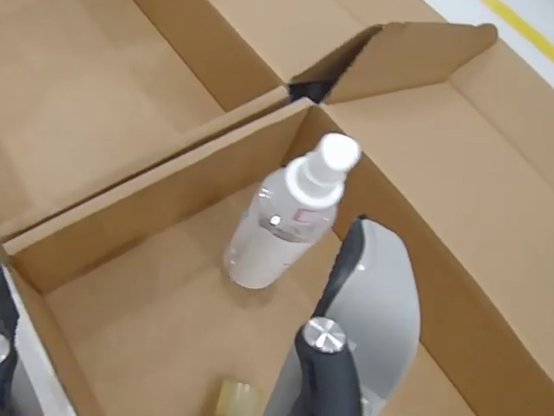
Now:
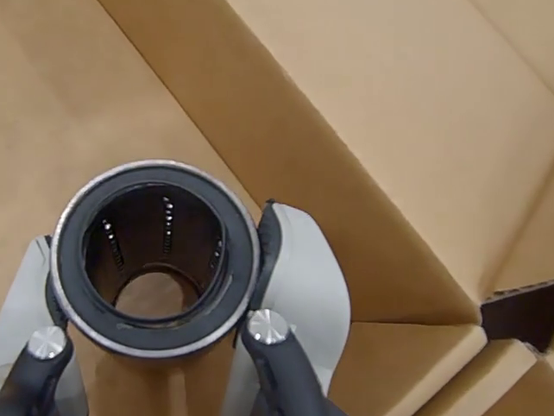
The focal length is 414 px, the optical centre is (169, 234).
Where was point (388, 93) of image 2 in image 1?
[262, 19]
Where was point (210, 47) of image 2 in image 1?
[182, 3]
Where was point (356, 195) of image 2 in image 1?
[241, 54]
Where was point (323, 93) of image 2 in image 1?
[227, 12]
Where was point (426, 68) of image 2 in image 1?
[290, 18]
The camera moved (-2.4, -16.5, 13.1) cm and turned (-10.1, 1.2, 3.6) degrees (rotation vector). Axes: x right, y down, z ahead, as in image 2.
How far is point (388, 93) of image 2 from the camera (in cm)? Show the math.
In image 1: (262, 19)
Lens distortion: too large to triangulate
Estimated depth: about 13.7 cm
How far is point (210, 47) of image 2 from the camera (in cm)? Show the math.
In image 1: (182, 3)
Lens distortion: small
With the camera's turn undone = (182, 3) rotated by (10.1, -1.2, -3.6) degrees = (156, -104)
Shift in y = -104 - 47 = -151 px
Pixels from centre = -104 - 234 = -338 px
Depth = (focal length * move down - pixels from centre * move ahead) / shift = (414 * (-16.5) - (-338) * 13.1) / (-151) = (-6831 - (-4427.8)) / (-151) = -2403.2 / (-151) = 15.9 cm
